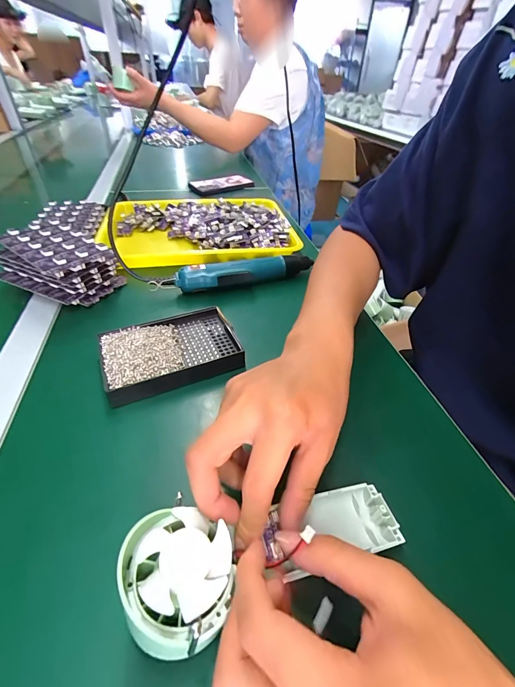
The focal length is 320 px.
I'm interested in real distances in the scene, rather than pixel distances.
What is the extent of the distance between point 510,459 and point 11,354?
0.53m

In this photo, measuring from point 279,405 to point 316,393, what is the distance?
31 millimetres

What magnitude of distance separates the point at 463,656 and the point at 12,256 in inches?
21.12

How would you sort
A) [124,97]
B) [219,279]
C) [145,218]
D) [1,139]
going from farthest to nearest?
[1,139] > [124,97] > [145,218] > [219,279]

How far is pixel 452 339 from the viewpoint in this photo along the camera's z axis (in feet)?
1.12

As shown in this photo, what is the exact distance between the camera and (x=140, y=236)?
0.59m

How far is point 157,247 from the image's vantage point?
1.950ft

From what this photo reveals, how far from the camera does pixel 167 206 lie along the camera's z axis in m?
0.61

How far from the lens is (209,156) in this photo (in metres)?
1.12

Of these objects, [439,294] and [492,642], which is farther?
[439,294]

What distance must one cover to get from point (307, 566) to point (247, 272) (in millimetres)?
354

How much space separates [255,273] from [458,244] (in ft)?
0.81

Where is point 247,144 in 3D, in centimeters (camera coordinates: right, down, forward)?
(-3.2, -66.3, 104.2)

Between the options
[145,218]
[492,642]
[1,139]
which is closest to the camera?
[492,642]

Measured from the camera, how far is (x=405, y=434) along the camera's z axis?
1.113ft

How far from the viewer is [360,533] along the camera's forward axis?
0.23 meters

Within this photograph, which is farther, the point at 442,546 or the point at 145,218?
the point at 145,218

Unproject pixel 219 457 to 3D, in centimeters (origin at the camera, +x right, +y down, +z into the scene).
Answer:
(-2.2, 6.7, 19.0)

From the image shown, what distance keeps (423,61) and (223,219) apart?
1385 millimetres

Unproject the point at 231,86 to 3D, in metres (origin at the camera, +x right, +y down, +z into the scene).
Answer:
(-0.190, -1.842, 2.237)

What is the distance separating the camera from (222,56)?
199.2cm

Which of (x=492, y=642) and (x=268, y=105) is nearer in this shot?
(x=492, y=642)

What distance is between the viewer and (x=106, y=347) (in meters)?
0.33
